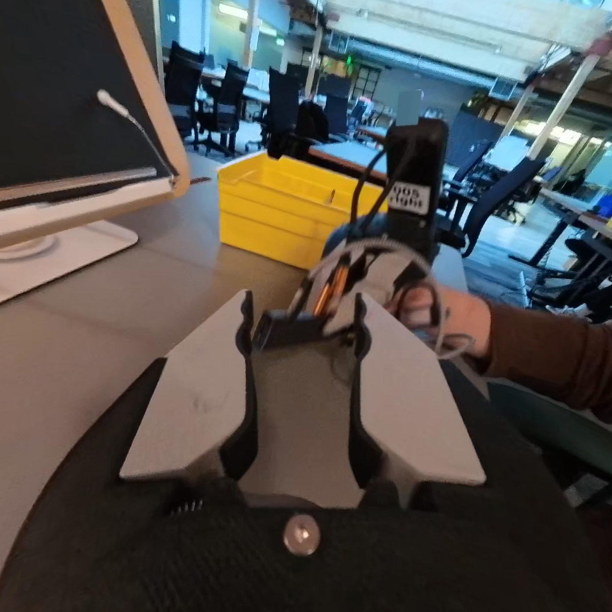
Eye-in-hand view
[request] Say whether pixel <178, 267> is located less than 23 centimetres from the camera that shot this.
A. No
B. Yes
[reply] A. No
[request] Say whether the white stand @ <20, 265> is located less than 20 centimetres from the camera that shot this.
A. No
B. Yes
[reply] A. No
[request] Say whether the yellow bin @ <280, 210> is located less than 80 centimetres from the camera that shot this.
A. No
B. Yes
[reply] B. Yes
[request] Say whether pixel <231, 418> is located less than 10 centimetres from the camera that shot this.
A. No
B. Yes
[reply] B. Yes
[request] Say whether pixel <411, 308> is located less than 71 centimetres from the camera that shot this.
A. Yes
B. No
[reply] A. Yes
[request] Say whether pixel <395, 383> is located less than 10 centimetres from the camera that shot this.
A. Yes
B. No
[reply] A. Yes
